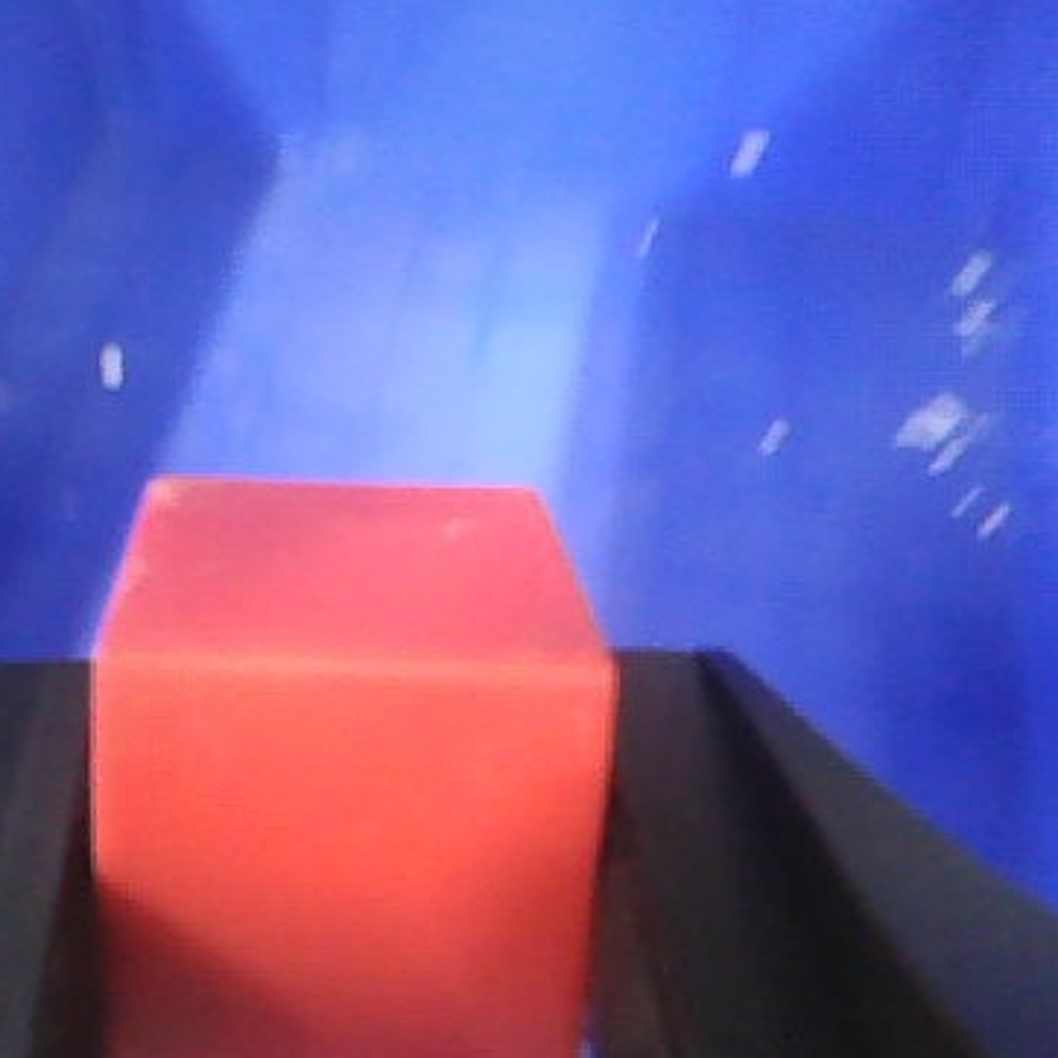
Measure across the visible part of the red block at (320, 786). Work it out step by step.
Actual size: about 3.4 cm
Endpoints: (96, 783), (607, 792)
Size in the image = sqrt((607 - 96)^2 + (792 - 783)^2) = 511 px
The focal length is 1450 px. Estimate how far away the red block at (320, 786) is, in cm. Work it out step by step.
Depth = focal length * actual size / size in the image = 1450 * 3.4 / 511 = 9.6 cm
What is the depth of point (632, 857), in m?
0.101
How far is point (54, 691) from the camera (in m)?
0.108
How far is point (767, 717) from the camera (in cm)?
10.4
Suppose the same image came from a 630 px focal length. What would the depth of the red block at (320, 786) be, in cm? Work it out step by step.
Depth = focal length * actual size / size in the image = 630 * 3.4 / 511 = 4.2 cm
